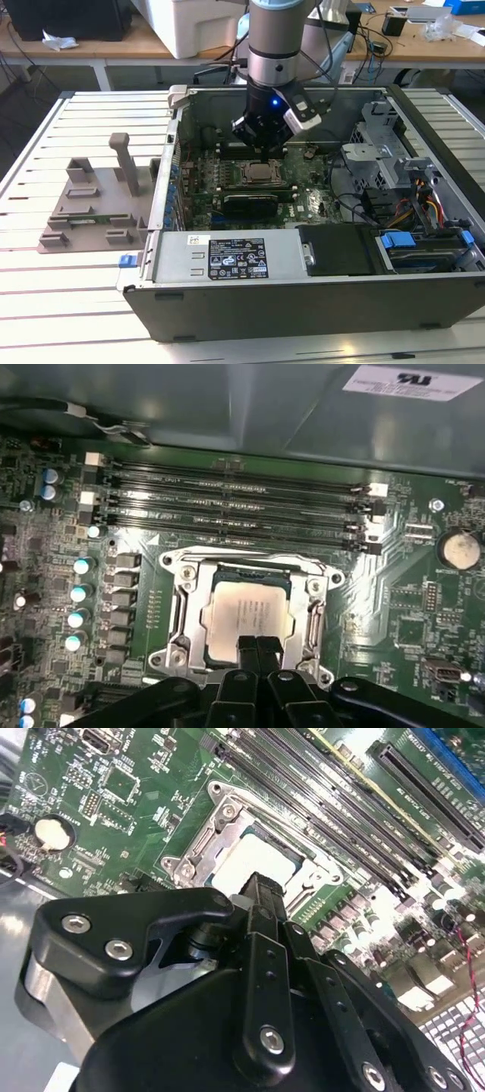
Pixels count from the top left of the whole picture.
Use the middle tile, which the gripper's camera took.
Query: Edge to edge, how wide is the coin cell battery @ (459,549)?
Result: 2.4 cm
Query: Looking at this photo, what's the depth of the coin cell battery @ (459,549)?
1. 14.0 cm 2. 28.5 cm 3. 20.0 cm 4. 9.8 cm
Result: 3. 20.0 cm
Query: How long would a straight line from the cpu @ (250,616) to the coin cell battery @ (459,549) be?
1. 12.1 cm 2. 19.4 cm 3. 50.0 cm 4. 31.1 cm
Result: 1. 12.1 cm
